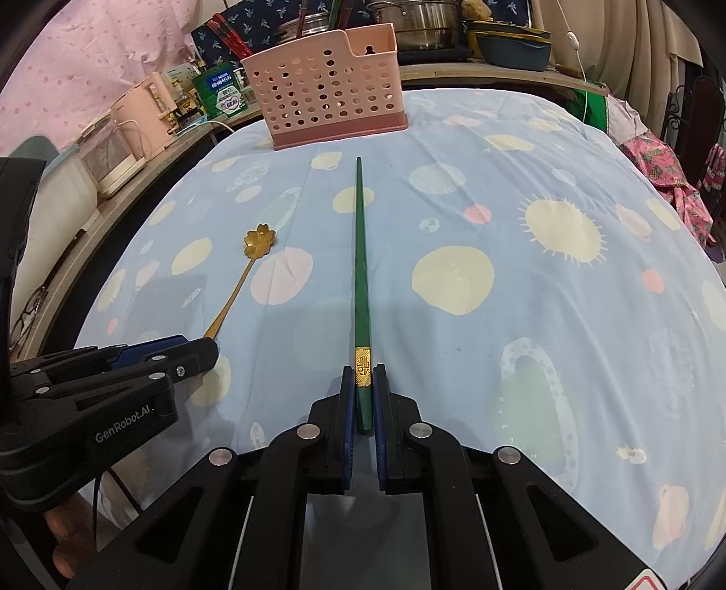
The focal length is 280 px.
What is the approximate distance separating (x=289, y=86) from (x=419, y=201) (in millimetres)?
240

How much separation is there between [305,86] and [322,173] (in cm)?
13.7

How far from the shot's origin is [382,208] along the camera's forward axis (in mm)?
203

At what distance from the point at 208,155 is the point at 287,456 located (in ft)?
1.89

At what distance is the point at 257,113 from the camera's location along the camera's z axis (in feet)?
2.02

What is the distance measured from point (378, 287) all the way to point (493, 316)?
6.4 cm

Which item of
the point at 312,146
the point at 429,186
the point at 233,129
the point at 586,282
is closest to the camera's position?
the point at 586,282

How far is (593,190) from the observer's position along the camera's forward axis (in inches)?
6.85

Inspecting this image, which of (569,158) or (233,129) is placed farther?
(233,129)

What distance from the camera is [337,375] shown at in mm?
131

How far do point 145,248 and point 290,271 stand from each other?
244 millimetres

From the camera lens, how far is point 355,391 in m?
0.11

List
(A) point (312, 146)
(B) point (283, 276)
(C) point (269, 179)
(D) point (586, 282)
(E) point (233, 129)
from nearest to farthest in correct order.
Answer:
(D) point (586, 282)
(B) point (283, 276)
(C) point (269, 179)
(A) point (312, 146)
(E) point (233, 129)

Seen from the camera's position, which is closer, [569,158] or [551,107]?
[569,158]

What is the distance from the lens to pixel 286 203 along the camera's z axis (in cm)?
23.9

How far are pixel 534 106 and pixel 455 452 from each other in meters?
0.52

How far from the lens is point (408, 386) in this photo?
0.397 feet

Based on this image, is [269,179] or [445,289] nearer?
[445,289]

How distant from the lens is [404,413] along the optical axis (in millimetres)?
86

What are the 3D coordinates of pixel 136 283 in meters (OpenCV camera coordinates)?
(-0.241, -0.015, 0.232)

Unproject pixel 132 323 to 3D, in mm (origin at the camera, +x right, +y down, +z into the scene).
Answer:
(-210, 23, 195)

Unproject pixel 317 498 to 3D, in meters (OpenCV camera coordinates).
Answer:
(-0.019, 0.084, 0.095)

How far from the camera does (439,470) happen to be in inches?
2.27
